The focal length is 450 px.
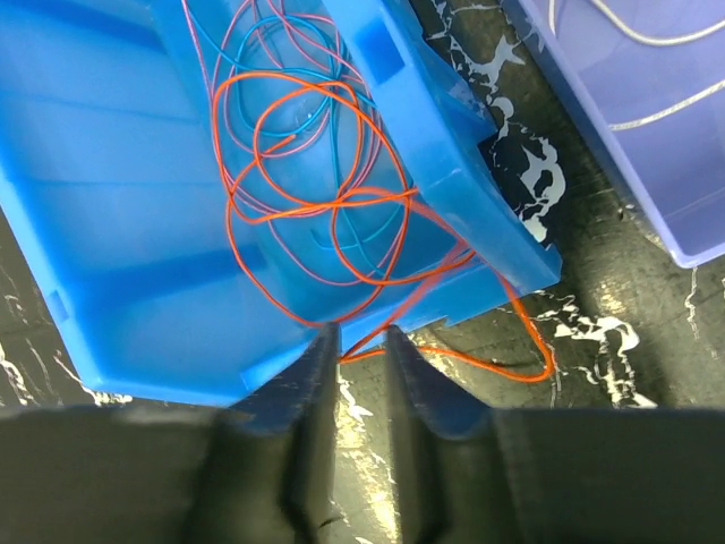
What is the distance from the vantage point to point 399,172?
0.667 feet

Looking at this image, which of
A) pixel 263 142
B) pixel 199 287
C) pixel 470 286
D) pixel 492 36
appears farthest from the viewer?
pixel 263 142

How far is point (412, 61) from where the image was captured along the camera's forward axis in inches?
3.46

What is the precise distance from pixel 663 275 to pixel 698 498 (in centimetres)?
17.0

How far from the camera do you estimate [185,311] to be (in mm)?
190

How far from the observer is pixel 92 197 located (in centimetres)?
17.6

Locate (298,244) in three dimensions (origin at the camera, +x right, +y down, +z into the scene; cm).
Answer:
(-3.6, -1.7, 23.5)

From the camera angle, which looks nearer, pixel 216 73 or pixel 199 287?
pixel 199 287

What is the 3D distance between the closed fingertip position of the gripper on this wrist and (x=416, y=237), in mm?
73

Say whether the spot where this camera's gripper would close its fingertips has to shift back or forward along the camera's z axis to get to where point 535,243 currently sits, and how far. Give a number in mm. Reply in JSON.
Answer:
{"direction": "back", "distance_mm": 26}

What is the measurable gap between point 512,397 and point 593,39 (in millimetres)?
151

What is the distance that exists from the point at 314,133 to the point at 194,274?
3.52 inches

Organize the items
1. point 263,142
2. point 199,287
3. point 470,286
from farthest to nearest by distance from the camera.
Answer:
1. point 263,142
2. point 199,287
3. point 470,286

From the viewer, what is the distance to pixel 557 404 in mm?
197

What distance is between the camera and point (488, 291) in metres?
0.146

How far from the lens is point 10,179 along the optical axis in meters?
0.154

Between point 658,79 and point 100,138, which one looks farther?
point 100,138

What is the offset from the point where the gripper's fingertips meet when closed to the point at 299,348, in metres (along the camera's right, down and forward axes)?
(-0.026, 0.010, 0.035)

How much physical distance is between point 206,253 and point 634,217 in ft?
0.610

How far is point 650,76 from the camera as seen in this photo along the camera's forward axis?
0.159 metres

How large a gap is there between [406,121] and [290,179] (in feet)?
0.488

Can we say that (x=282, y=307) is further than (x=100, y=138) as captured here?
Yes

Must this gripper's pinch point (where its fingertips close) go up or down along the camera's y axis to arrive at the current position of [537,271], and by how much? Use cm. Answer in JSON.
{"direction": "up", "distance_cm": 2.1}

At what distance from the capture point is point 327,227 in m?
0.225

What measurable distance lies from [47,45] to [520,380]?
0.254 metres

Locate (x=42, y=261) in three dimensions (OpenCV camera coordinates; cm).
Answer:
(-11.3, -0.5, 15.3)

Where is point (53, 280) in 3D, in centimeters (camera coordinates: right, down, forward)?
(-10.9, 0.1, 15.3)
